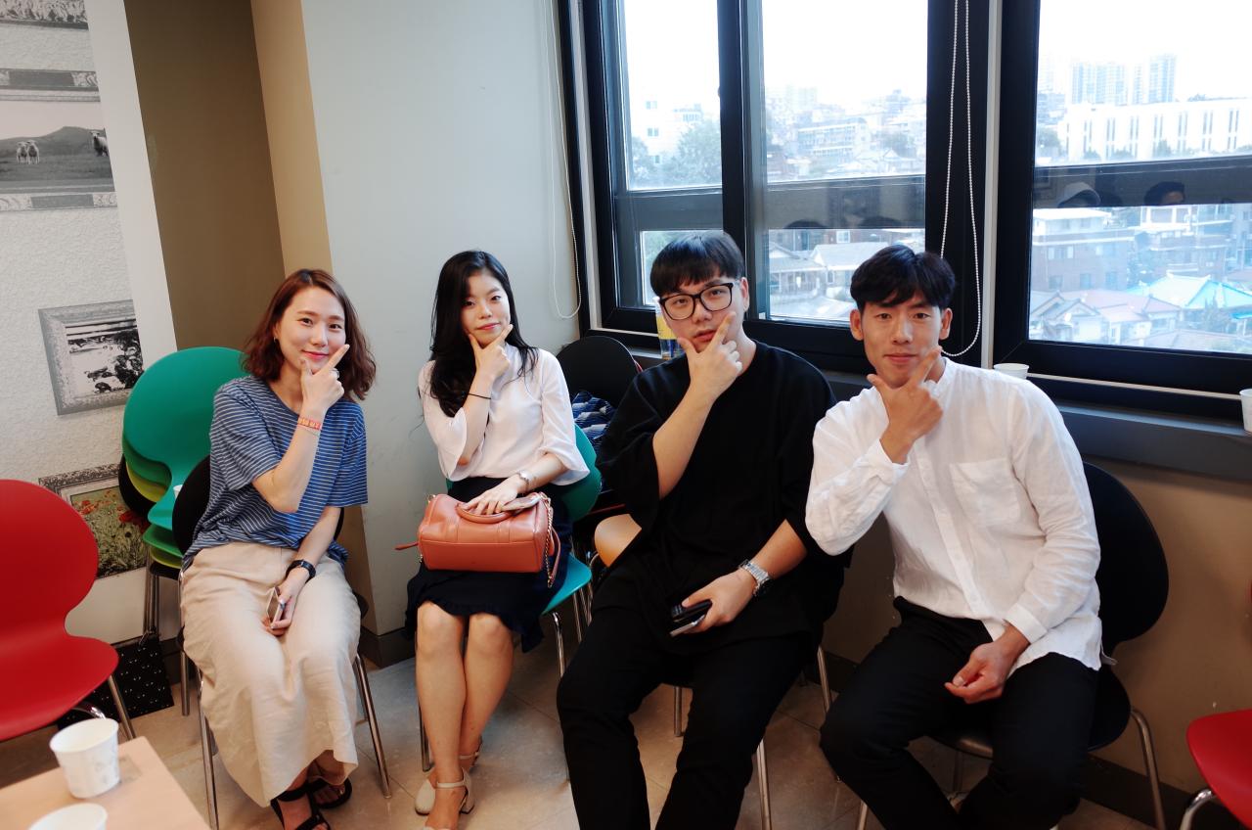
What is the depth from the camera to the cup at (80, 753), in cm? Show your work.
Edges: (86, 719), (86, 799)
True span parallel to the image plane ≈ 9.6 cm
Span in the image = 799 - 719 = 80 px
Focal length ≈ 970 px
Depth = focal length × true span / span in the image = 970 × 9.6 / 80 = 116.4 cm
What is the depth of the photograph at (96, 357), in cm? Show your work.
Edges: (85, 304), (102, 408)
True span parallel to the image plane ≈ 29.6 cm
Span in the image = √((102 - 85)² + (408 - 304)²) = 105 px
Depth = focal length × true span / span in the image = 970 × 29.6 / 105 = 273.4 cm
